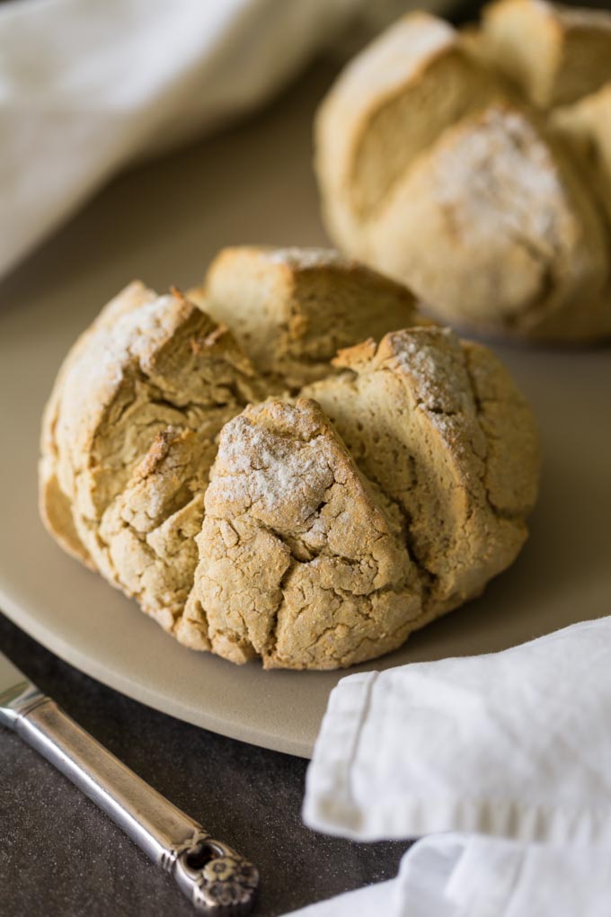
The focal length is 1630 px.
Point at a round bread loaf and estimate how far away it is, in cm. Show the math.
Location: (285, 461)
Opposite edges: (43, 428), (534, 498)
Size in the image = sqrt((534 - 43)**2 + (498 - 428)**2) = 496 px
Actual size ~ 15.0 cm
Distance from the camera = focal length * actual size / size in the image = 1630 * 15.0 / 496 = 49.3 cm
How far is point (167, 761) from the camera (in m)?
0.487
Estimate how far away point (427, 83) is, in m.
0.624
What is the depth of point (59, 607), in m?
0.519
